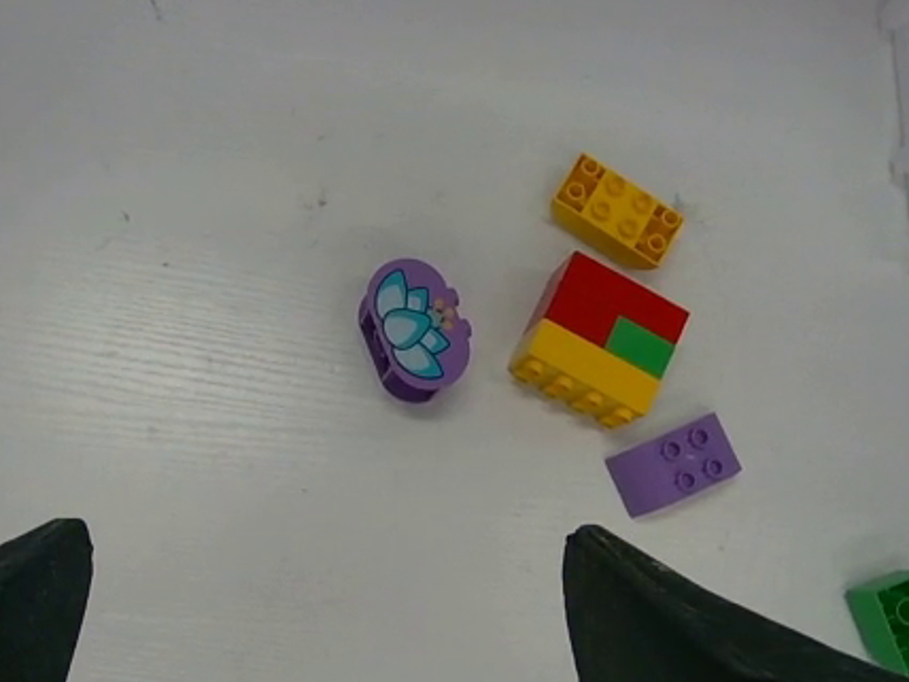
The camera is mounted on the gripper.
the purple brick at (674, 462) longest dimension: 58 mm
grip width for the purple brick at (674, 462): 31 mm
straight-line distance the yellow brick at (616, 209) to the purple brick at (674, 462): 128 mm
